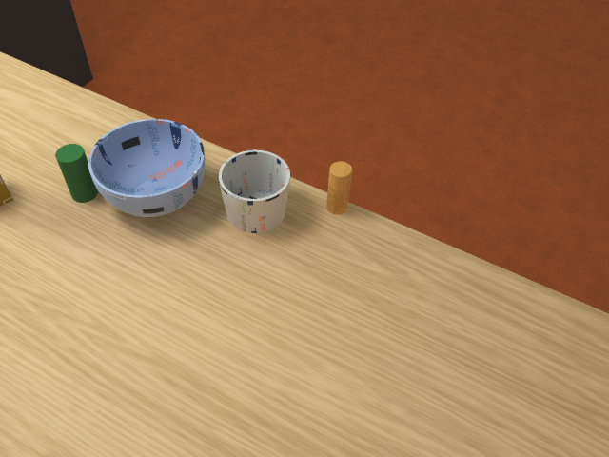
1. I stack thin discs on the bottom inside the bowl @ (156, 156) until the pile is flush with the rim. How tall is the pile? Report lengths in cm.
7.5 cm
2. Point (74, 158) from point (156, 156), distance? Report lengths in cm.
12.0 cm
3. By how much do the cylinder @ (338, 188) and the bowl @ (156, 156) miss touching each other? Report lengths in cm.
16.5 cm
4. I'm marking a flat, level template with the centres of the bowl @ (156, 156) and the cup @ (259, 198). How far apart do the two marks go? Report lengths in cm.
14.3 cm
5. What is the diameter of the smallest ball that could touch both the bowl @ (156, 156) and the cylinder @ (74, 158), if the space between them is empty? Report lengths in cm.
0.8 cm
